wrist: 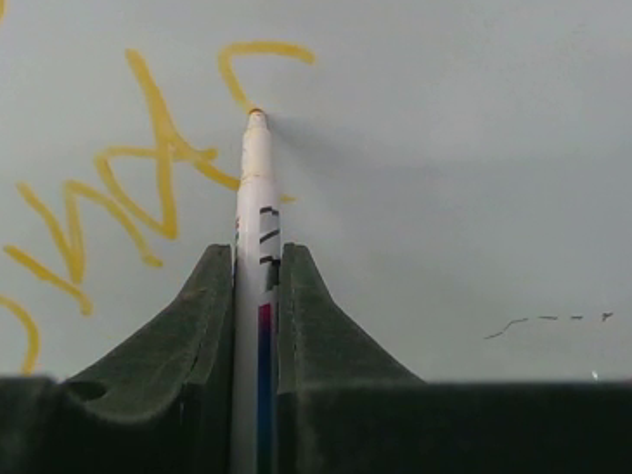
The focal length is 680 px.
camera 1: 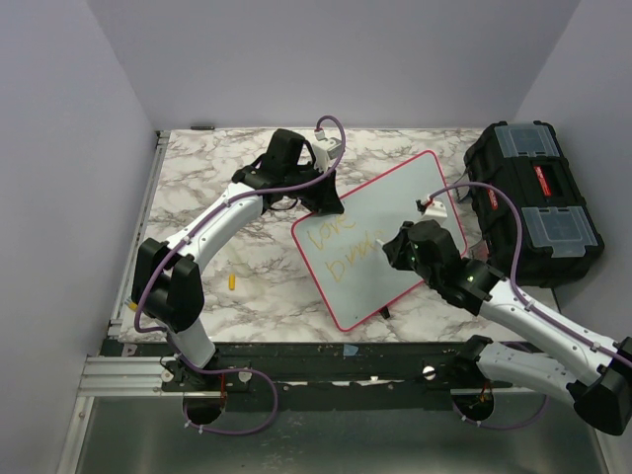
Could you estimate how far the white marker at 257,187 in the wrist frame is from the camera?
About 158 millimetres
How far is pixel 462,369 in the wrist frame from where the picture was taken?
About 236 millimetres
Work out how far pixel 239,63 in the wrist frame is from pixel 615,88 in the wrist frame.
About 100 millimetres
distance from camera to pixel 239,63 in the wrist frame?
About 170 millimetres
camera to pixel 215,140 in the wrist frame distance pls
About 182 millimetres
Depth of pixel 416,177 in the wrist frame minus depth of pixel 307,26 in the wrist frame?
About 26 millimetres
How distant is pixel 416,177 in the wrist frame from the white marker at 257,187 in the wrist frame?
About 54 millimetres
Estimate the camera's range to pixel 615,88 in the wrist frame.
About 180 millimetres
